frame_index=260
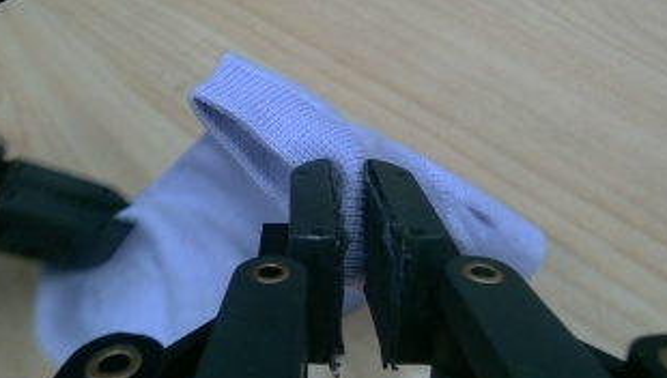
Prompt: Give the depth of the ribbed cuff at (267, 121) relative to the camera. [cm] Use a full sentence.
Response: From where the picture was taken, the ribbed cuff at (267, 121) is about 13.0 centimetres away.

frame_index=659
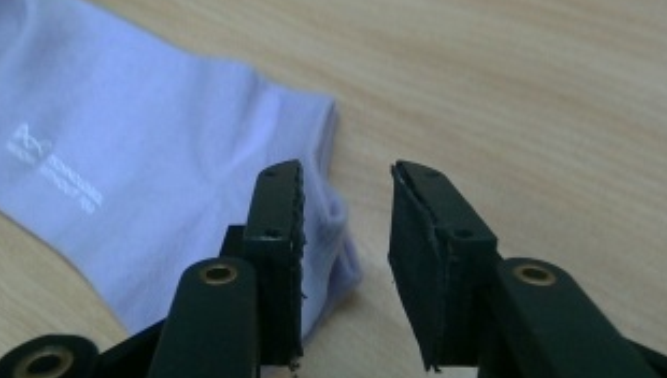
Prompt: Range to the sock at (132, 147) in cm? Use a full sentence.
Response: The camera is separated from the sock at (132, 147) by 15.8 centimetres.

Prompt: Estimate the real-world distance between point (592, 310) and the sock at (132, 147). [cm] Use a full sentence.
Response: The distance from point (592, 310) to the sock at (132, 147) is 14.3 centimetres.

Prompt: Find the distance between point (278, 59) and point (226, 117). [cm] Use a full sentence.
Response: Measured in 3D, the distance from point (278, 59) to point (226, 117) is 3.5 centimetres.

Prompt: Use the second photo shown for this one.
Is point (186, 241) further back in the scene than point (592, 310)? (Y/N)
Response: Y

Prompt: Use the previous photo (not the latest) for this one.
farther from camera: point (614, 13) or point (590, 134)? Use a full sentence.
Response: Measured from the camera, the farther of point (614, 13) and point (590, 134) is point (614, 13).

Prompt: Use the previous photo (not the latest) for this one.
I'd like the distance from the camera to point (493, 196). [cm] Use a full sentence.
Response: Along the camera's viewing axis, point (493, 196) is 16.9 centimetres out.

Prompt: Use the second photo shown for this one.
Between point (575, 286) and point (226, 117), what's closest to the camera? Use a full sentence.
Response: From the camera's viewpoint, the closer of point (575, 286) and point (226, 117) is point (575, 286).

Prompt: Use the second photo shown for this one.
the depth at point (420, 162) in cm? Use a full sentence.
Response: The distance from the camera to point (420, 162) is 15.7 centimetres.

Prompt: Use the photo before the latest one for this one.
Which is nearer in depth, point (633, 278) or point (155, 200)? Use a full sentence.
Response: Between point (633, 278) and point (155, 200), the one more in the foreground is point (633, 278).

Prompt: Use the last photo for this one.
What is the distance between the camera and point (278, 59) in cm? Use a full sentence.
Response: Point (278, 59) appears at a camera distance of 17.6 centimetres.

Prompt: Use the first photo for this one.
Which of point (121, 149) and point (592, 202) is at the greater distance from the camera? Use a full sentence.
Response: For point (121, 149) versus point (592, 202), the deeper object is point (121, 149).

